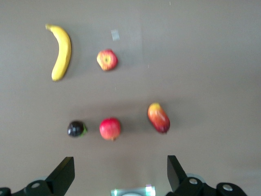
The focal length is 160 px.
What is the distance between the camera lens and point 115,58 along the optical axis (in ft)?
1.750

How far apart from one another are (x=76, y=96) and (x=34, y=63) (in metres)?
0.191

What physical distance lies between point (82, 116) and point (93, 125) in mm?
58

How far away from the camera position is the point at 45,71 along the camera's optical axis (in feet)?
1.905

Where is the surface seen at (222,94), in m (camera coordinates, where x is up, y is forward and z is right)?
(0.020, 0.606, 0.351)

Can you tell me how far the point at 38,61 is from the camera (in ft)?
1.880

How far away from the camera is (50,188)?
0.108m

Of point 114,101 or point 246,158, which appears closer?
point 114,101

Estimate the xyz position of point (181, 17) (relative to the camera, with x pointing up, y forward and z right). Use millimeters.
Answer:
(286, 545, 172)

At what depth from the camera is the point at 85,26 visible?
54.9cm

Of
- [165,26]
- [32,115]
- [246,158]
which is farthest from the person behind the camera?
[246,158]

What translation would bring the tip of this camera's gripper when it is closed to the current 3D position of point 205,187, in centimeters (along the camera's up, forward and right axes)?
(0.5, -6.2, 5.9)

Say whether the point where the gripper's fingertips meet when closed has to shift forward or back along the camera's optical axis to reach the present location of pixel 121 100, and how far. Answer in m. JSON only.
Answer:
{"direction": "forward", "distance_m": 0.442}

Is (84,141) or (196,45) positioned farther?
(84,141)

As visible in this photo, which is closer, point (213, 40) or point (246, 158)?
point (213, 40)

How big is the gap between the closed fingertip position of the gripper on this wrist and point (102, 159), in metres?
0.544

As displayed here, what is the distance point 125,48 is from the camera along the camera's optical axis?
56.6 centimetres

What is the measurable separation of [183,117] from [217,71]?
0.697ft

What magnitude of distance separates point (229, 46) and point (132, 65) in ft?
1.167

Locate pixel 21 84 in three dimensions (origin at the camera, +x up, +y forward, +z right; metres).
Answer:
(0.058, 0.590, -0.416)

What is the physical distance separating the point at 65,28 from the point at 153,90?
38.5 centimetres

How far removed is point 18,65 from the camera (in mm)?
575

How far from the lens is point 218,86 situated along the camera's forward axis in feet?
1.966

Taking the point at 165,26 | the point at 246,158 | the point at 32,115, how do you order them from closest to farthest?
the point at 165,26
the point at 32,115
the point at 246,158

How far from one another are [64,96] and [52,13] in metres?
0.290

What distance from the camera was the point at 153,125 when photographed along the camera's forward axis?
62.9 centimetres

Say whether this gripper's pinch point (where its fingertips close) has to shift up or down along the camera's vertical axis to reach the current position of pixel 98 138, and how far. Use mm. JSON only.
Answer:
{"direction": "down", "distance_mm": 97}
